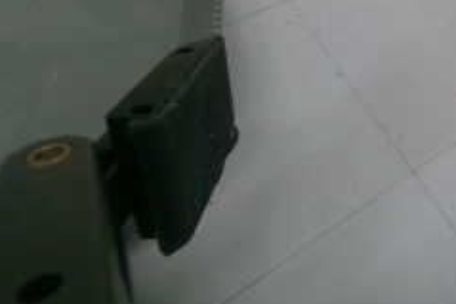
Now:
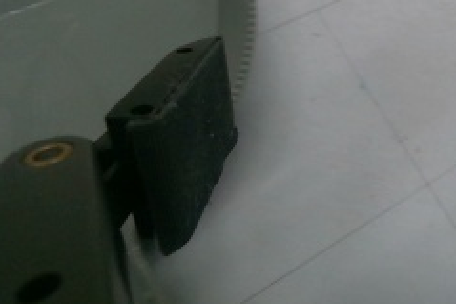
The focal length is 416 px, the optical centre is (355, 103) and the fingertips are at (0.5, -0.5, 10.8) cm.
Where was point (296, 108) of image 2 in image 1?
[270, 97]
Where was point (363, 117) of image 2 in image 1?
[341, 105]
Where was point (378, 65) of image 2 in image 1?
[355, 53]
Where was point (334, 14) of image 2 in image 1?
[307, 2]
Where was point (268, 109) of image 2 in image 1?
[240, 100]
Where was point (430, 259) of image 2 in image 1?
[420, 250]
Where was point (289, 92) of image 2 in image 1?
[262, 82]
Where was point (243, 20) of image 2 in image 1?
[210, 8]
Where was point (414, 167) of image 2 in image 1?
[398, 154]
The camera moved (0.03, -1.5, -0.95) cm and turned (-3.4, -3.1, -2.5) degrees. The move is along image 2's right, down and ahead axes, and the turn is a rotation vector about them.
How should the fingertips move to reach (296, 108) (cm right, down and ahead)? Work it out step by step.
In image 1: (270, 97)
Lens distortion: small
With the camera's turn undone = (270, 97) rotated by (3.4, 3.1, 2.5) degrees = (294, 69)
Parallax in y = 69 - 108 = -39 px
Pixels from centre = 69 - 103 = -34 px
Depth = (focal length · move down - pixels from centre · move ahead) / parallax = (416 · (-1.5) - (-34) · (-0.95)) / (-39) = (-624 - 32.3) / (-39) = -656.3 / (-39) = 16.8 cm
Right of the camera = (x - centre x) · depth / focal length = (296 - 355) · 16.8 / 416 = -2.4 cm
Down from the camera = (y - centre y) · depth / focal length = (108 - 103) · 16.8 / 416 = 0.2 cm
Offset = (right, down, depth) - fingertips = (-2.4, 0.2, 16.8) - (0.5, -0.5, 10.8) = (-2.9, 0.7, 6.0) cm
Between the fingers? no
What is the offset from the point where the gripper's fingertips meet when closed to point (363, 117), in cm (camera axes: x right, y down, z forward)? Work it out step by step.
In image 1: (341, 105)
Lens distortion: small
With the camera's turn undone = (341, 105) rotated by (3.4, 3.1, 2.5) degrees = (364, 80)
Parallax in y = 80 - 117 = -37 px
Pixels from centre = 80 - 103 = -23 px
Depth = (focal length · move down - pixels from centre · move ahead) / parallax = (416 · (-1.5) - (-23) · (-0.95)) / (-37) = (-624 - 21.85) / (-37) = -645.85 / (-37) = 17.5 cm
Right of the camera = (x - centre x) · depth / focal length = (363 - 355) · 17.5 / 416 = 0.3 cm
Down from the camera = (y - centre y) · depth / focal length = (117 - 103) · 17.5 / 416 = 0.6 cm
Offset = (right, down, depth) - fingertips = (0.3, 0.6, 17.5) - (0.5, -0.5, 10.8) = (-0.2, 1.1, 6.7) cm
Between the fingers? no
